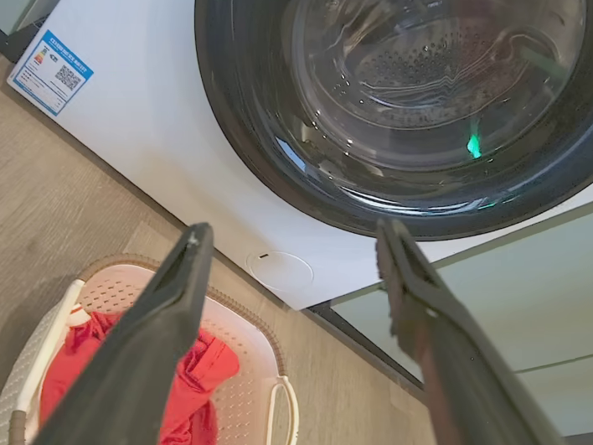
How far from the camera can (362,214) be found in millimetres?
544

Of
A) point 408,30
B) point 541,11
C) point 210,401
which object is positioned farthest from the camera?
point 210,401

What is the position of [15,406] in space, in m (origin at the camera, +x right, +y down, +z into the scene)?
(-0.217, 0.141, 0.329)

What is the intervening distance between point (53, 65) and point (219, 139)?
22.7 centimetres

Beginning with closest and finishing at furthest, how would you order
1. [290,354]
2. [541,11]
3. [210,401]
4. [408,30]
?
[541,11] → [408,30] → [210,401] → [290,354]

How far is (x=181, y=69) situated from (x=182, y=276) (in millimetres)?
439

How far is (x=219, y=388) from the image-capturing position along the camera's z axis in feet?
1.926

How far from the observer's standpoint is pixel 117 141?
57.9 centimetres

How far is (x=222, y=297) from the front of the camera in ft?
1.691

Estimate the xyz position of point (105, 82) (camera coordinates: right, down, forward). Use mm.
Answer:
(-242, -177, 508)

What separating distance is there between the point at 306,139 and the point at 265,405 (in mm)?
339

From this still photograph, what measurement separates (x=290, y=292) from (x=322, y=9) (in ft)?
1.660

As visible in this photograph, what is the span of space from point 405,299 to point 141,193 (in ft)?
2.139

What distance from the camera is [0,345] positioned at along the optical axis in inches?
18.09

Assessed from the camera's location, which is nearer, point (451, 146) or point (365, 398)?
point (451, 146)

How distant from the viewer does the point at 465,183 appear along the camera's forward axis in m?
0.494

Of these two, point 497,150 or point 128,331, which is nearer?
point 128,331

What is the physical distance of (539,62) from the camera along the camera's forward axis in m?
0.404

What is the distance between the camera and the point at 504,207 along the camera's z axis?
19.74 inches

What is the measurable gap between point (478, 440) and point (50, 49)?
23.19 inches

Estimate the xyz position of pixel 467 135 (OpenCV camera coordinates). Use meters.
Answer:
(0.208, -0.106, 0.487)

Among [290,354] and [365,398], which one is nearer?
[290,354]

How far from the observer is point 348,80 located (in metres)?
0.474
